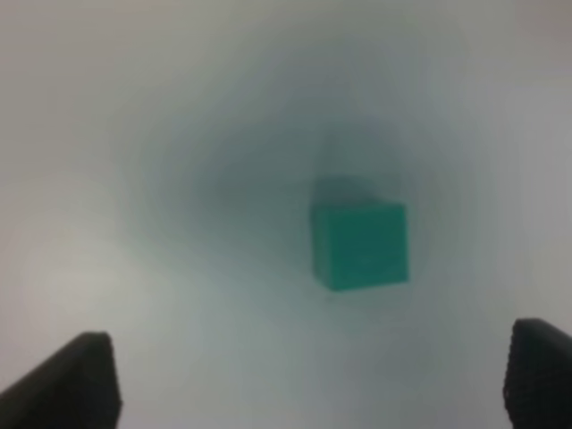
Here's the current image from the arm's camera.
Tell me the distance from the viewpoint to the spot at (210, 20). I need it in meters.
roughly 0.271 meters
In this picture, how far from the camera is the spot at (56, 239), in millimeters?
roughly 265 millimeters
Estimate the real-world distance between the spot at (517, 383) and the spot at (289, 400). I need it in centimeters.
roughly 19.5 centimeters
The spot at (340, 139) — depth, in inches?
roughly 11.3 inches
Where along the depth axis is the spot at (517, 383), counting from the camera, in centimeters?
roughly 11.4 centimeters
